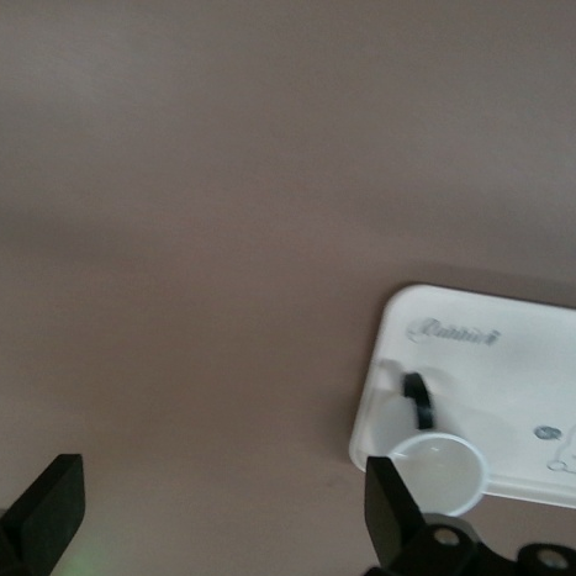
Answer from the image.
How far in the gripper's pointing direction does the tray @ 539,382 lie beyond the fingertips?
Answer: around 31.5 cm
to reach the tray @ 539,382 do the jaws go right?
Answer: yes
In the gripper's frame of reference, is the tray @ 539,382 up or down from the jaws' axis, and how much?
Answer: 4.9 cm down
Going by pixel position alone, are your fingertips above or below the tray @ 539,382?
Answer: below
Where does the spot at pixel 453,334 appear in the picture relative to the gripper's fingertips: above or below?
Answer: above
